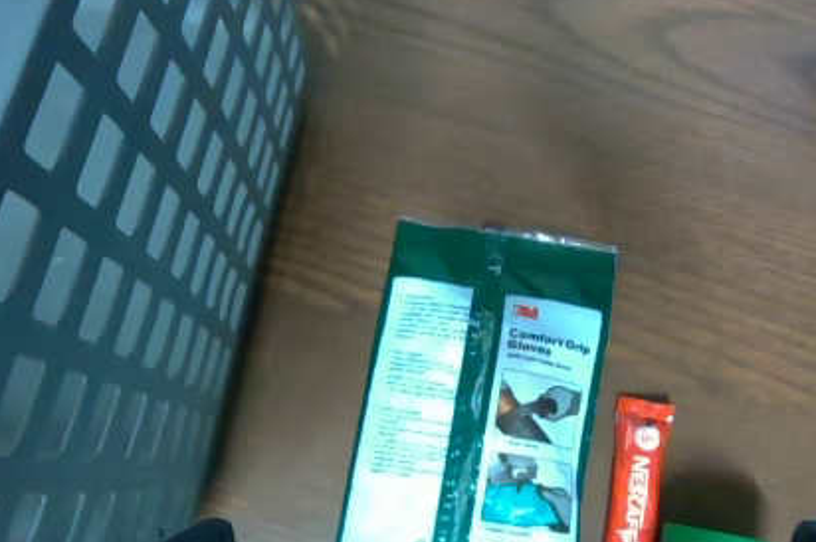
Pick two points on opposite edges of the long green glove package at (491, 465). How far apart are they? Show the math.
Physical size ≈ 12.9 cm
Endpoints: (355, 450), (581, 476)
Size in the image = √((581 − 355)² + (476 − 450)²) = 227 px
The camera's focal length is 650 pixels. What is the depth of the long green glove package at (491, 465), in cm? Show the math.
Distance from the camera = focal length × physical size / size in the image = 650 × 12.9 / 227 = 36.9 cm
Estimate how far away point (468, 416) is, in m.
0.367
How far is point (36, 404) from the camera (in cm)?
17.4
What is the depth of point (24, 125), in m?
0.148
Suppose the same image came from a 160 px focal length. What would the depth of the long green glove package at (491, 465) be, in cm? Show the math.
Distance from the camera = focal length × physical size / size in the image = 160 × 12.9 / 227 = 9.1 cm
